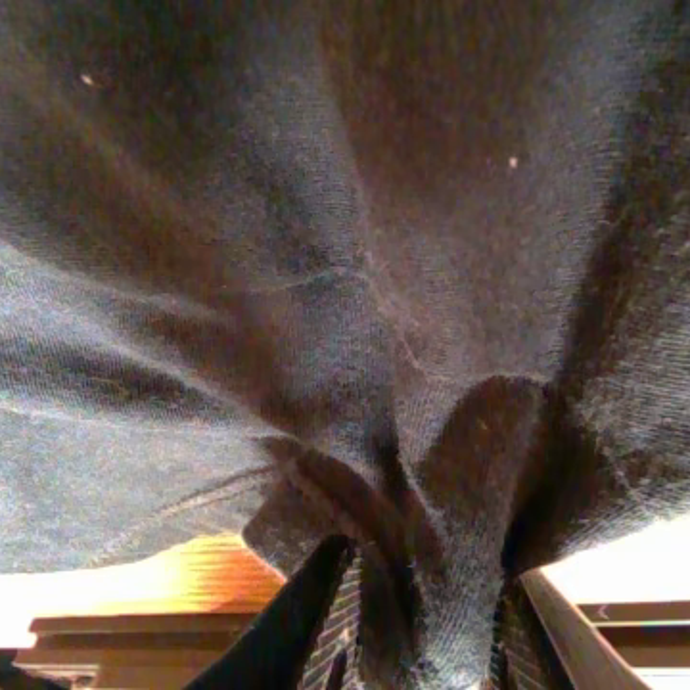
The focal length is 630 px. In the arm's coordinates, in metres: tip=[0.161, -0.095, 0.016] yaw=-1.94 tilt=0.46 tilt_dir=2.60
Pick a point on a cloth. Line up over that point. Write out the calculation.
Cloth: pixel (422, 276)
Going straight down, the gripper lands at: (423, 550)
Offset right in the image ~ -0.003 m
Offset up in the image ~ 0.038 m
Image right, in the arm's axes = (cos(yaw), sin(yaw)) = (cos(-1.94), sin(-1.94)) = (-0.361, -0.933)
Image up, in the arm's axes = (-sin(yaw), cos(yaw)) = (0.933, -0.361)
Move = offset right * image right + offset up * image up = -0.003 * (-0.361, -0.933) + 0.038 * (0.933, -0.361) = (0.037, -0.011) m
Target = tip + move = (0.161, -0.095) + (0.037, -0.011) = (0.198, -0.106) m
Distance to move = sqrt(0.037**2 + (-0.011)**2) = 0.039 m
Lined up already (within 0.02 m)? 0.039 >= 0.02, so no
